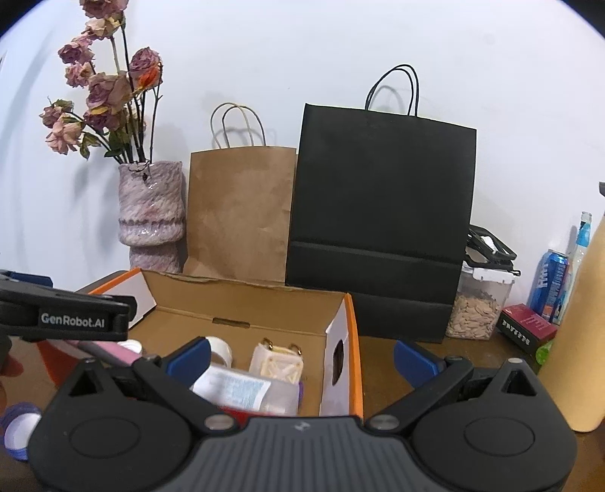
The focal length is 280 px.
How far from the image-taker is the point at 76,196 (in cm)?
56.4

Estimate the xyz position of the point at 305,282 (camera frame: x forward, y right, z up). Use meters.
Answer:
(0.401, 0.002, -0.012)

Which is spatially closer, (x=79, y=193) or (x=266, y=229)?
(x=266, y=229)

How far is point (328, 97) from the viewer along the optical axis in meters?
0.413

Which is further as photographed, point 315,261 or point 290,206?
point 290,206

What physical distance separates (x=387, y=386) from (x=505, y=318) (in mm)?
288

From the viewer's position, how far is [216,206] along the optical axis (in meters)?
0.446

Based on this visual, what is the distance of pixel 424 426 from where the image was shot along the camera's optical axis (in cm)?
5.2

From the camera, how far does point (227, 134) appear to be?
0.462m

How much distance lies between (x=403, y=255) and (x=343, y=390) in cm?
21.8

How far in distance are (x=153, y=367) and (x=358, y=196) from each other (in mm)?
333

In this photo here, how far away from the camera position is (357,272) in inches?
15.13

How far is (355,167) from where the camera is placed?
0.350m

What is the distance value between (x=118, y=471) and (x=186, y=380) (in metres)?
0.070

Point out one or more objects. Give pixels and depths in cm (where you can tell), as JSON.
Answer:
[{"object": "blue-rimmed lid", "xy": [19, 427]}, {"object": "clear labelled bottle", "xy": [242, 390]}, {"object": "blue can", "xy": [548, 284]}, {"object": "seed container", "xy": [478, 306], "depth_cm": 37.6}, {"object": "tan bottle", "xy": [578, 340]}]

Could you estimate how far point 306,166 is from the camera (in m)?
0.360

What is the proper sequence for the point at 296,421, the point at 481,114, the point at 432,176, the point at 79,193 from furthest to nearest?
the point at 79,193, the point at 481,114, the point at 432,176, the point at 296,421

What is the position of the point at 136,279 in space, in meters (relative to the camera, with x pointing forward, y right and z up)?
(0.374, -0.255, -0.008)
